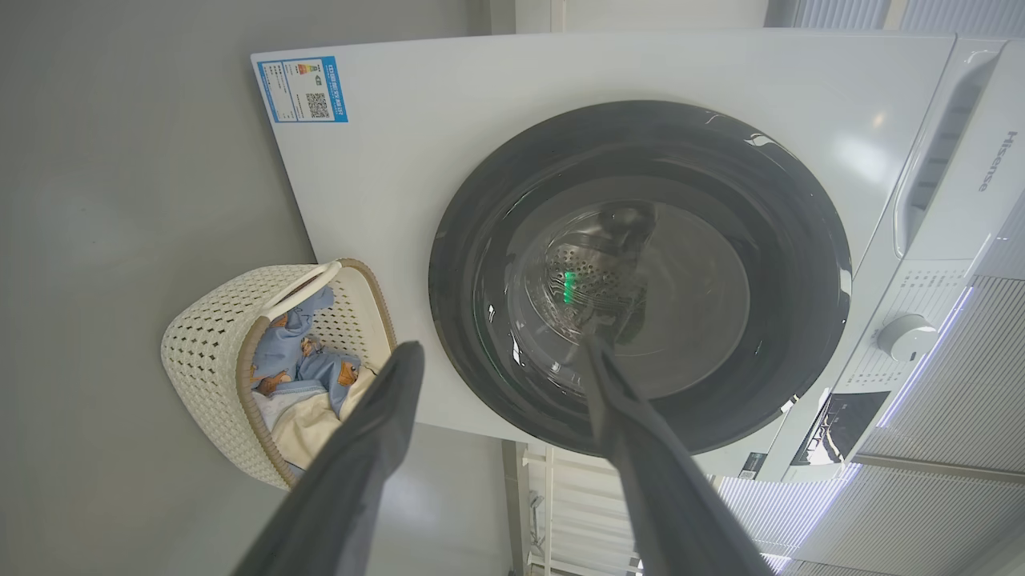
The estimated depth of the knob from the camera is forty-one centimetres.
The span of the knob from edge to edge is five centimetres.
